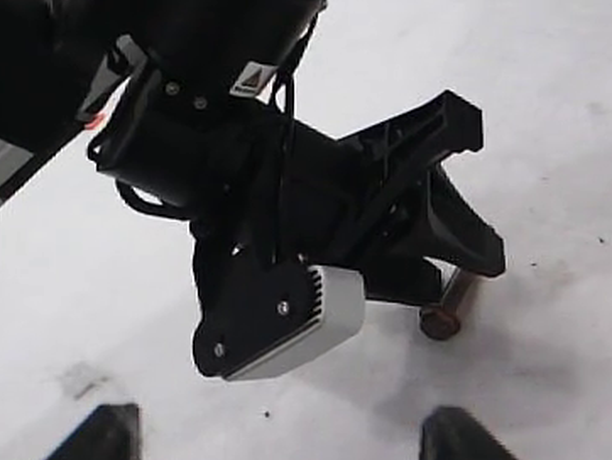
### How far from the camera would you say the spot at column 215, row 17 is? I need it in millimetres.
276 mm

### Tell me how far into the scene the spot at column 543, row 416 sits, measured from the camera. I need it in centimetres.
33.9 cm

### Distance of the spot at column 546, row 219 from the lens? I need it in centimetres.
41.7 cm

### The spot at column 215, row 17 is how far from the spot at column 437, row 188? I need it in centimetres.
12.7 cm

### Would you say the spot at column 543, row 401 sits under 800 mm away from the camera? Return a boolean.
true

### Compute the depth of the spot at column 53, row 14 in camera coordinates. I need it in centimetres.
30.8 cm

